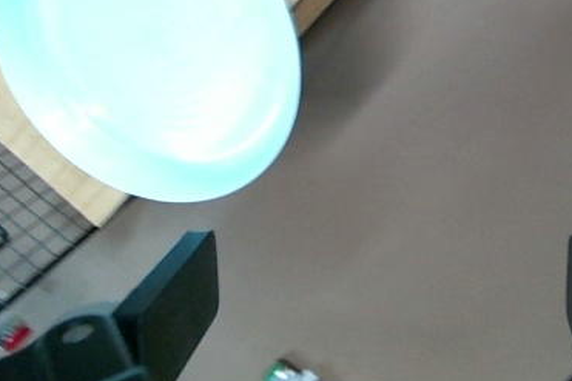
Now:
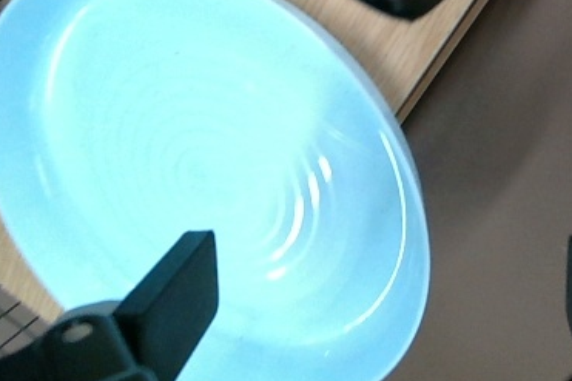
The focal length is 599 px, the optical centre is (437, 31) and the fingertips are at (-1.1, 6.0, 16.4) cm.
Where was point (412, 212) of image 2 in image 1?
[292, 70]
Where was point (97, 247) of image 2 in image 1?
[60, 79]
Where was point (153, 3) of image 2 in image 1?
out of view
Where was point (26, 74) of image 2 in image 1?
out of view
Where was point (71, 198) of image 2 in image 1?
[47, 43]
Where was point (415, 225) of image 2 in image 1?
[292, 80]
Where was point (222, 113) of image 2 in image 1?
out of view
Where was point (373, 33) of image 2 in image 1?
out of view
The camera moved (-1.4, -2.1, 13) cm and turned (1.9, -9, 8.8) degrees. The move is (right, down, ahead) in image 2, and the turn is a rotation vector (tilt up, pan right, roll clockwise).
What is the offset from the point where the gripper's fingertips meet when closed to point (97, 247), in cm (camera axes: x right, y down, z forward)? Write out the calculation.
Match in image 1: (60, 79)
Lens distortion: small
Corrected for the turn = (60, 79) rotated by (-1.9, 9, -8.8) degrees = (191, 141)
Shift in y = 141 - 247 = -106 px
Pixels from centre = 141 - 31 = 110 px
Depth = (focal length * move down - pixels from centre * move ahead) / shift = (599 * (-2.1) - 110 * 13) / (-106) = (-1257.9 - 1430) / (-106) = -2687.9 / (-106) = 25.4 cm
Right of the camera ~ -14.6 cm
Down from the camera ~ 9.3 cm
From the fingertips = (right, down, depth) - fingertips = (-14.6, 9.3, 25.4) - (-1.1, 6.0, 16.4) = (-13.5, 3.3, 9.0) cm
Would closing now pinch that exact spot? no
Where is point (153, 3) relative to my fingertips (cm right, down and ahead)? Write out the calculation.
Match in image 1: out of view, so can't triangulate
Depth ~ 20.6 cm
Right of the camera = (x - centre x) * depth / focal length = (153 - 437) * 20.6 / 599 = -9.8 cm
Down from the camera = (y - centre y) * depth / focal length = (3 - 31) * 20.6 / 599 = -1.0 cm
From the fingertips = (right, down, depth) - fingertips = (-9.8, -1.0, 20.6) - (-1.1, 6.0, 16.4) = (-8.7, -7.0, 4.2) cm
Would closing now pinch that exact spot? no
